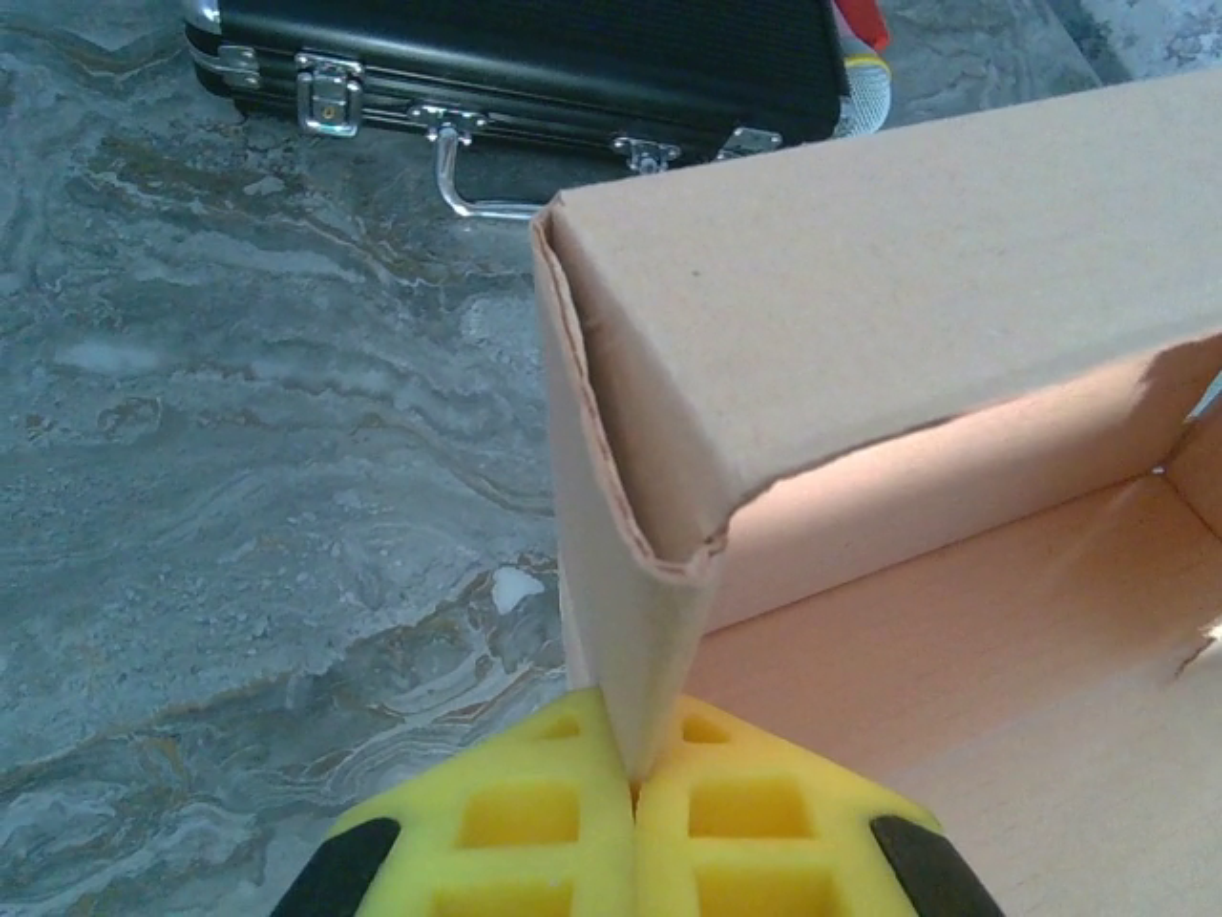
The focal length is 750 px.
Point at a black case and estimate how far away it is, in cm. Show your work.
Pixel: (659, 85)
Opposite edges: (243, 108), (839, 108)
Size in the image = 839 - 243 = 596 px
True size ~ 27.2 cm
Depth = focal length * true size / size in the image = 750 * 27.2 / 596 = 34.2 cm
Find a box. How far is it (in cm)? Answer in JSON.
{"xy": [902, 291], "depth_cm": 6.1}
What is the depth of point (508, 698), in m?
0.300
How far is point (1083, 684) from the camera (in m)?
0.144
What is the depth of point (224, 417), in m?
0.292
